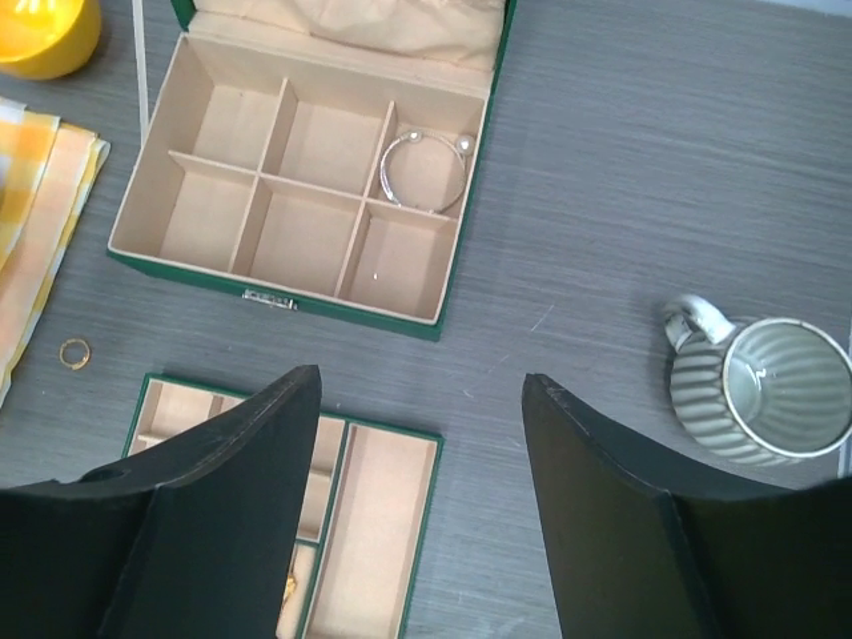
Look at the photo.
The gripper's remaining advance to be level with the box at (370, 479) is 0.069 meters.
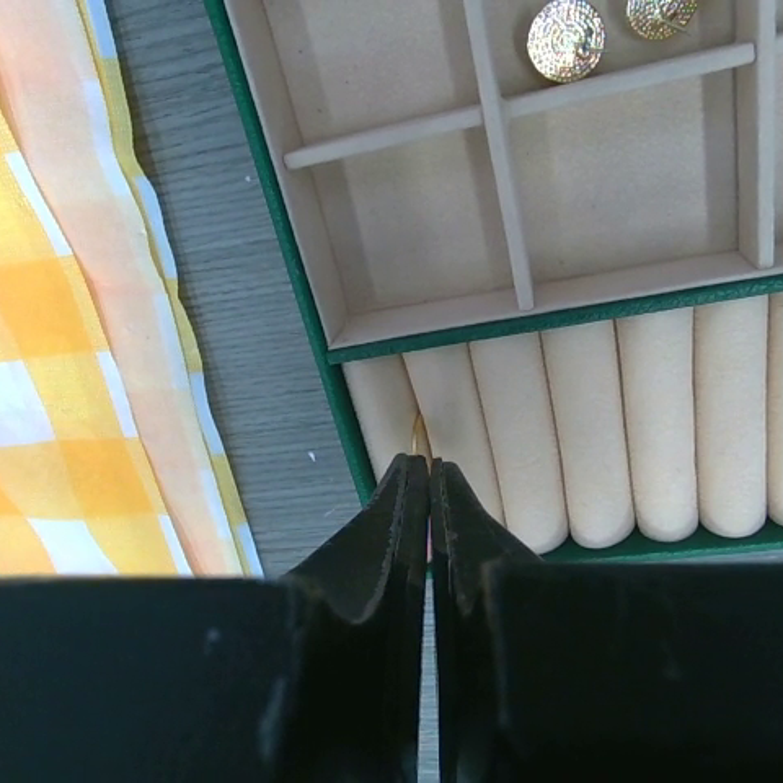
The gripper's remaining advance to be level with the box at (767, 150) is 0.037 meters.
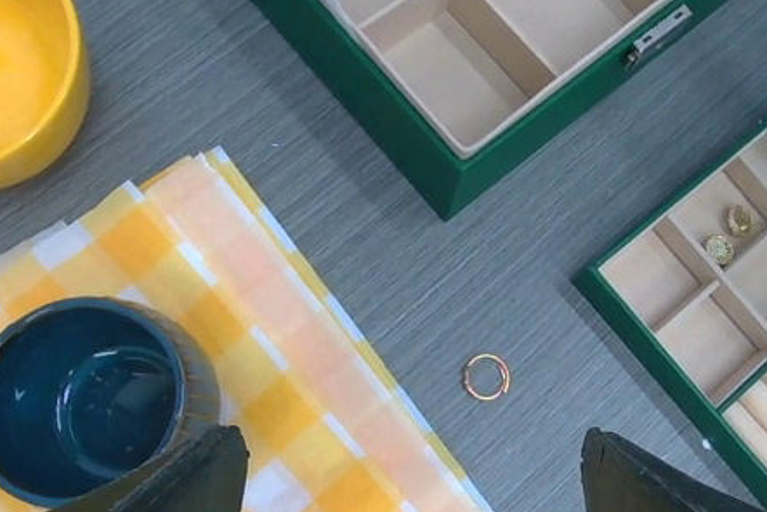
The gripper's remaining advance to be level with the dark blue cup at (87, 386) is 0.101 meters.
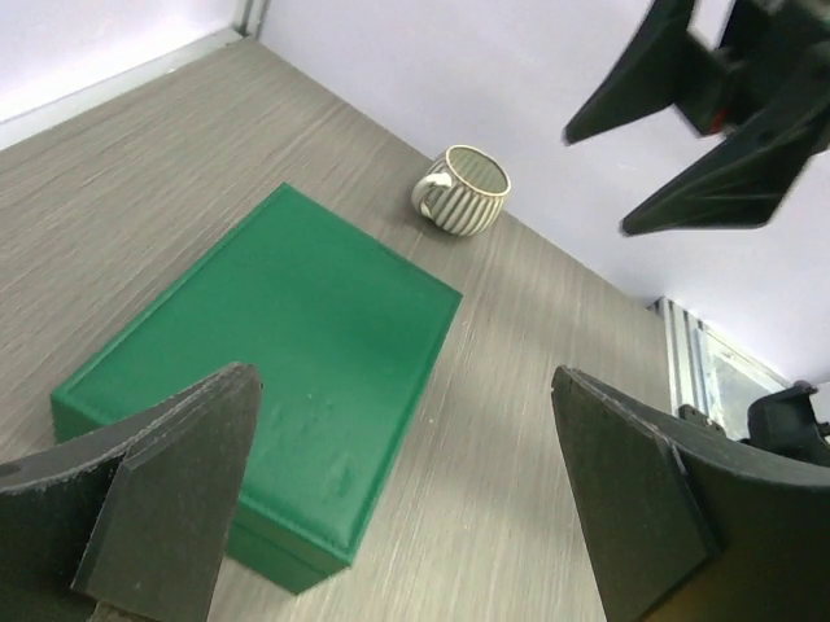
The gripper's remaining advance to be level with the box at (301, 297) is 0.146 meters.
